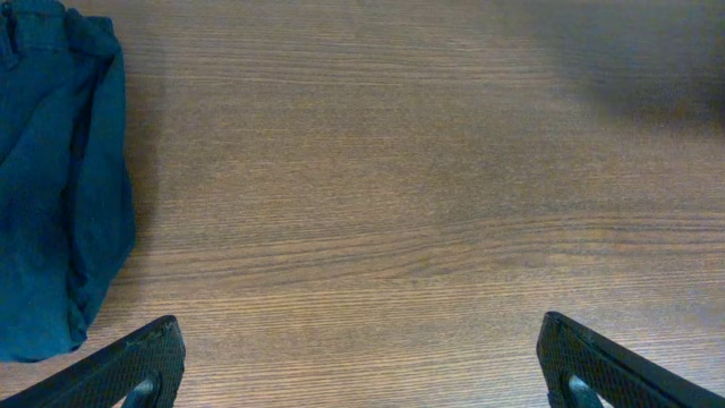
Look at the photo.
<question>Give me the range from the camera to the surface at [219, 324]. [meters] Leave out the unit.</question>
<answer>0.250</answer>
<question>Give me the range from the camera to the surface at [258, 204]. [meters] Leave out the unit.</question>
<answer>0.281</answer>
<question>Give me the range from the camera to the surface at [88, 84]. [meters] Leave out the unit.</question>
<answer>0.272</answer>
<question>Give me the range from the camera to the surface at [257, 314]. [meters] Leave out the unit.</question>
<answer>0.255</answer>
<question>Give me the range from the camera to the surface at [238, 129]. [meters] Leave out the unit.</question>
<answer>0.300</answer>
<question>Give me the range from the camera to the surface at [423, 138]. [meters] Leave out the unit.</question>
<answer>0.315</answer>
